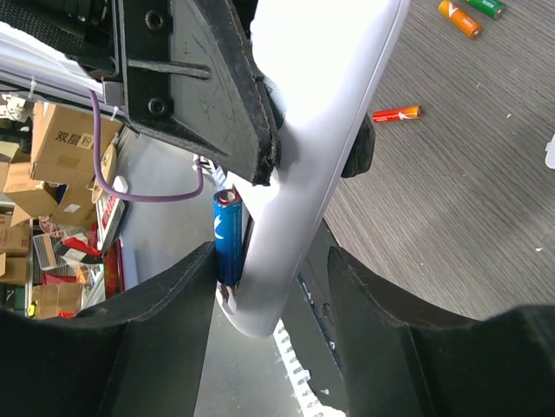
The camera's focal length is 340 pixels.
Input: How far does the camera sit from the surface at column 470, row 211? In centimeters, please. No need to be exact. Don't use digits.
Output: twenty-five centimetres
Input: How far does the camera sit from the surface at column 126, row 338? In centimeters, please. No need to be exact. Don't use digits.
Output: six centimetres
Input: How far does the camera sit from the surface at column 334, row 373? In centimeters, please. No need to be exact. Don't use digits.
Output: thirty-one centimetres
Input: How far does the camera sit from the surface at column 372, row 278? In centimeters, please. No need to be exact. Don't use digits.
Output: ten centimetres
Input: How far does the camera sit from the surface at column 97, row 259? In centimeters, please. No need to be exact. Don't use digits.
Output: eighty centimetres
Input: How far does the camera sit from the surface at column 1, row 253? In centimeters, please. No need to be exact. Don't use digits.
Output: two hundred eighty-six centimetres
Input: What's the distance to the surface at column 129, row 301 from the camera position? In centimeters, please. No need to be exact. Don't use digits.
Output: eight centimetres
